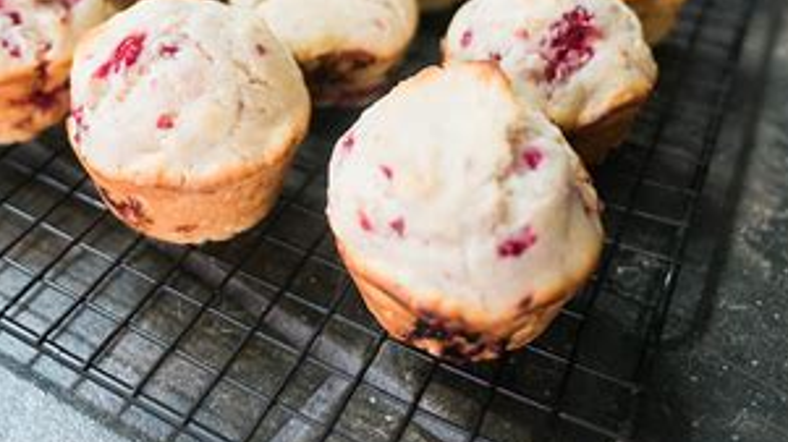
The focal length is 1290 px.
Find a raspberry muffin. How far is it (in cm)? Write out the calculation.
Location: (462, 213)
Endpoints: (409, 79), (511, 349)
Size in the image = √((511 - 409)² + (349 - 79)²) = 289 px
Real size ≈ 7.3 cm
Distance = focal length · real size / size in the image = 1290 · 7.3 / 289 = 32.6 cm
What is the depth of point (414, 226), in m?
0.326
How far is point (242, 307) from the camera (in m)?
0.363
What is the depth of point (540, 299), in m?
0.321
